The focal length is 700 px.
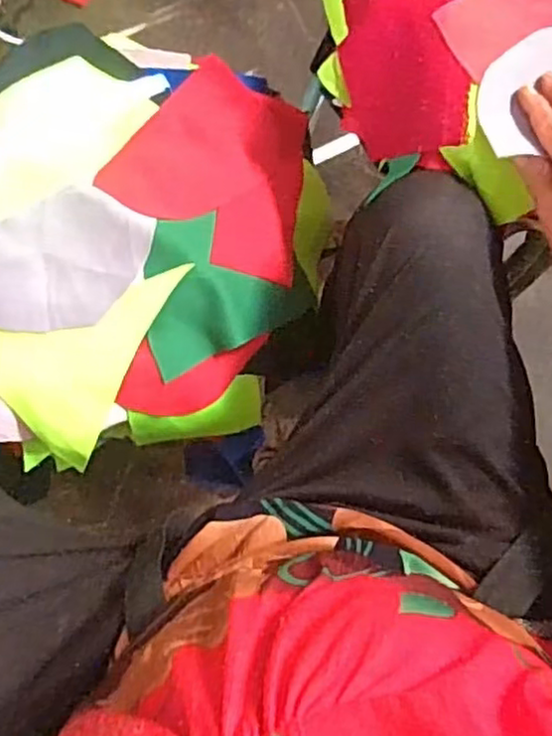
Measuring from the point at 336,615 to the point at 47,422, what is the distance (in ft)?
1.14

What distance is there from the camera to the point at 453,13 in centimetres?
49.7

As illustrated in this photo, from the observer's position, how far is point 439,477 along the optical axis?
48.1cm

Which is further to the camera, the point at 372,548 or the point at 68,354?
the point at 68,354

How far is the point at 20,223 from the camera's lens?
56.5 centimetres

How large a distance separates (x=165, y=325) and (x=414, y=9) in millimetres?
310

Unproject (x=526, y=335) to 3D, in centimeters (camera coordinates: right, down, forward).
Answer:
(38.2, -5.1, 104.5)

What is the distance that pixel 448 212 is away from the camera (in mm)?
494

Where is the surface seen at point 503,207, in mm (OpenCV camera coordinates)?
(171, -121, 512)

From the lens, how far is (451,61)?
48.9 cm

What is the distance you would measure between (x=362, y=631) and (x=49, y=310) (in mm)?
382

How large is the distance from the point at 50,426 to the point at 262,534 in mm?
222

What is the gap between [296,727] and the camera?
266 millimetres

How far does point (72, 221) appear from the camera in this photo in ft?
1.86

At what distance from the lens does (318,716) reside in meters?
0.27

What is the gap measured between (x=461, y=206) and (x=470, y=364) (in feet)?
0.38

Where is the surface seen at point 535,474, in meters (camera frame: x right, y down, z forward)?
(0.188, 0.076, 0.502)

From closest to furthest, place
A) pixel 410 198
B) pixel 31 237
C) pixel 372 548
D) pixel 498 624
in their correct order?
pixel 498 624
pixel 372 548
pixel 410 198
pixel 31 237

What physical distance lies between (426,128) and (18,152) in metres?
0.33

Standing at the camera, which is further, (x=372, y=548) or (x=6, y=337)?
(x=6, y=337)

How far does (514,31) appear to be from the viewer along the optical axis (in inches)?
19.91

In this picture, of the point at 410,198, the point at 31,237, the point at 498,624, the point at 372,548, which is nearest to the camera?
the point at 498,624
